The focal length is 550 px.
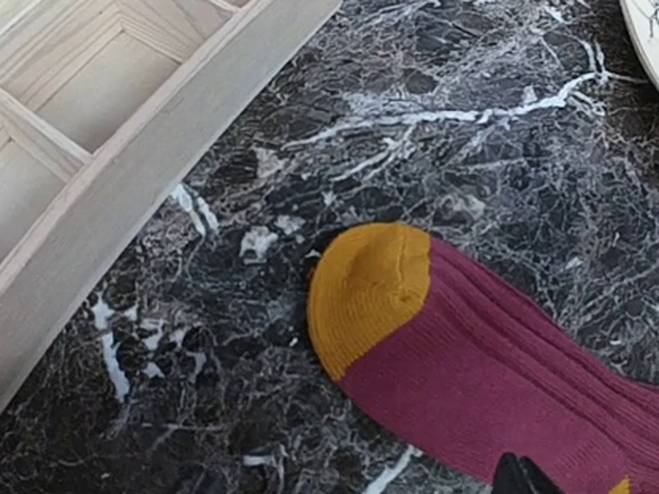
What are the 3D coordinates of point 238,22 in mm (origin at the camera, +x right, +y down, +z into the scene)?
(-33, -80, 183)

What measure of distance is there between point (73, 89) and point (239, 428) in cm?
16.4

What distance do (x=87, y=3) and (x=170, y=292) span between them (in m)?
0.129

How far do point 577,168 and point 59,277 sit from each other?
0.229 metres

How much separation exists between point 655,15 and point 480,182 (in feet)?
0.637

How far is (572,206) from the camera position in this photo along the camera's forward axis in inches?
9.26

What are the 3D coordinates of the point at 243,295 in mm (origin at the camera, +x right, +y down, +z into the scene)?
(-32, 18, 203)

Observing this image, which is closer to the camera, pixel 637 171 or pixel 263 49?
pixel 263 49

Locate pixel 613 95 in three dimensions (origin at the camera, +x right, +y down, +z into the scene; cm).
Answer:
(15.8, -8.2, 26.6)

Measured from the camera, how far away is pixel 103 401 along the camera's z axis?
0.598 ft

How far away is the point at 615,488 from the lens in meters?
0.183

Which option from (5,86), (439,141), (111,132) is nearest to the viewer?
(5,86)

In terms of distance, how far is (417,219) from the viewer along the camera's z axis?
22.4 centimetres

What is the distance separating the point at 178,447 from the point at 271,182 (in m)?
0.110

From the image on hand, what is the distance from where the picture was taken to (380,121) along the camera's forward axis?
0.239m

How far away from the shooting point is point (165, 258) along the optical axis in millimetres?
204

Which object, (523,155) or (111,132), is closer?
(111,132)

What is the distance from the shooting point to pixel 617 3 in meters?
0.298

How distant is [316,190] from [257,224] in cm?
2.8

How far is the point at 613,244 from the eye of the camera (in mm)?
231

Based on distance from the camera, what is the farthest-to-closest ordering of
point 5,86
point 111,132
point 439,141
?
point 439,141 > point 111,132 > point 5,86

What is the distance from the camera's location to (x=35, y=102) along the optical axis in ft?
0.691

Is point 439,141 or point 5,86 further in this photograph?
point 439,141
